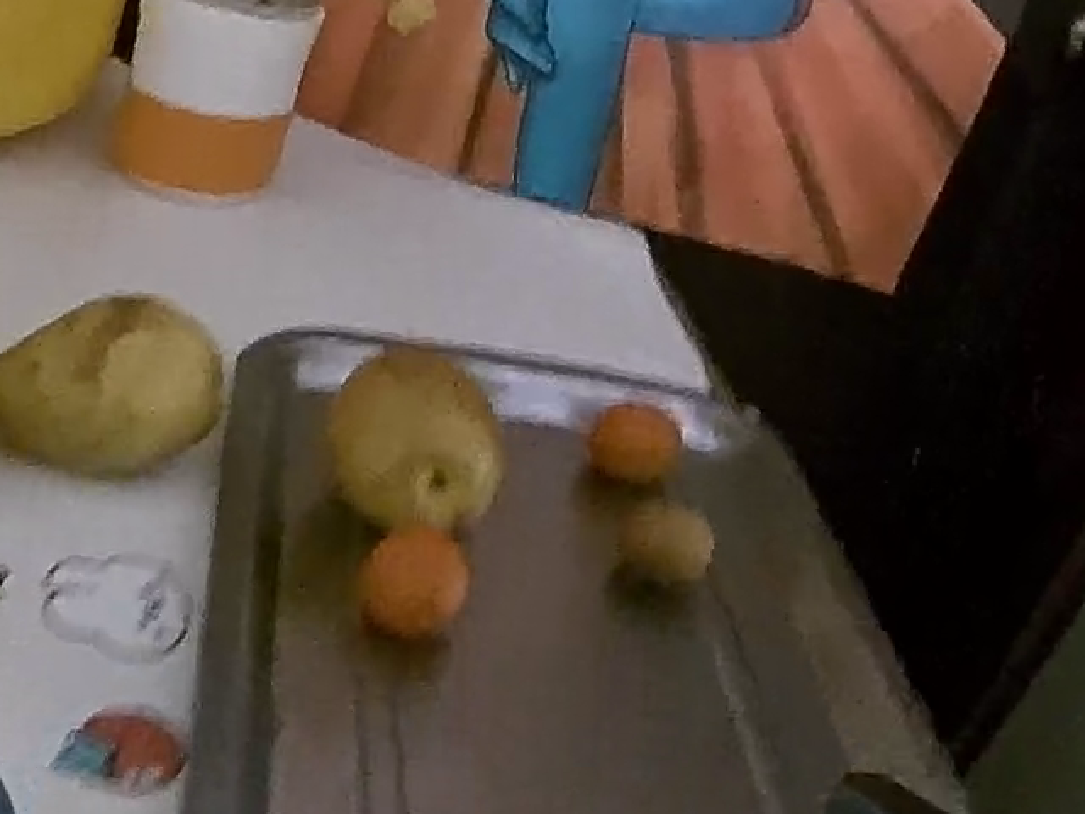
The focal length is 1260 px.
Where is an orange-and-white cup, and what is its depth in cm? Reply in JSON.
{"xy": [222, 24], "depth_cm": 50.3}
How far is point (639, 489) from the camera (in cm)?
43.9
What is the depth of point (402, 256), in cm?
56.4
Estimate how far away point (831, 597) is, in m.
0.391
